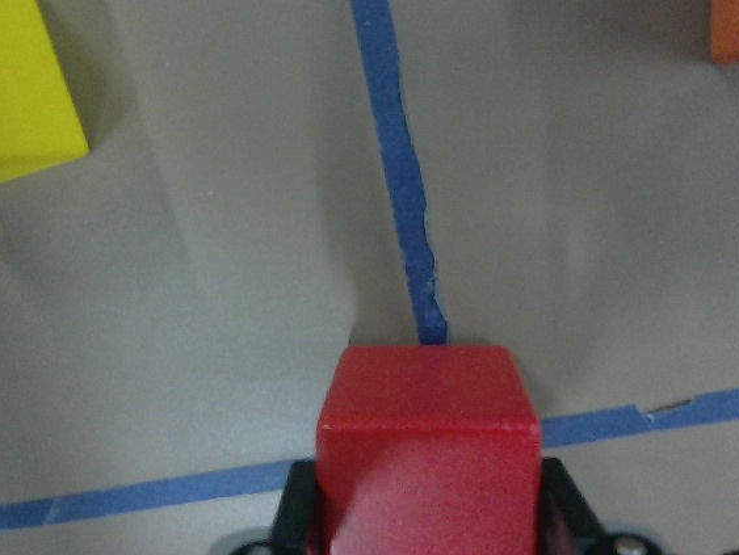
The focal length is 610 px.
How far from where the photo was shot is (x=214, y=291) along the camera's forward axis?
0.184 meters

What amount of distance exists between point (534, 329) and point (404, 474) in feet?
0.214

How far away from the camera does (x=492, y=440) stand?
0.131m

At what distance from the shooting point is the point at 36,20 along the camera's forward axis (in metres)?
0.161

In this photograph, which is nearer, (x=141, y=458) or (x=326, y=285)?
(x=326, y=285)

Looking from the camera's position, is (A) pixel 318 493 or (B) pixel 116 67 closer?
(A) pixel 318 493

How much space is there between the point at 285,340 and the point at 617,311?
98 mm

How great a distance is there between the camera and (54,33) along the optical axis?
0.168m

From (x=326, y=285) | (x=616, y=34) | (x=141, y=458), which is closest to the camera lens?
(x=616, y=34)

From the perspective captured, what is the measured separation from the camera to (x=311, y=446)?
0.193m

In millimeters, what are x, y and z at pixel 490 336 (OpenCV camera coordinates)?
(36, 17, 179)

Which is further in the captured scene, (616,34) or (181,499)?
(181,499)

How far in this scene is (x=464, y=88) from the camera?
0.163 metres

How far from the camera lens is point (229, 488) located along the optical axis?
0.200 meters

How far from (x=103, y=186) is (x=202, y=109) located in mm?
38

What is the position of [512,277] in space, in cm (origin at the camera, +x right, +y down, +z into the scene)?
(4.1, 0.0, 17.4)

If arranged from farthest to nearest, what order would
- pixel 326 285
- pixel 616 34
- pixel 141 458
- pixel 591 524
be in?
1. pixel 141 458
2. pixel 326 285
3. pixel 616 34
4. pixel 591 524

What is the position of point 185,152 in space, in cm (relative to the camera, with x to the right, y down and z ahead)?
(-5.2, -3.5, 17.4)

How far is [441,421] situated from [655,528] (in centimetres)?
10.4

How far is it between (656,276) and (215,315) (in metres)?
0.129

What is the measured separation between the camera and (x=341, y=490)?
0.136 meters

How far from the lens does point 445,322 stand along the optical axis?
0.589 feet

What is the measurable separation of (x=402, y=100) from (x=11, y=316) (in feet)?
0.453
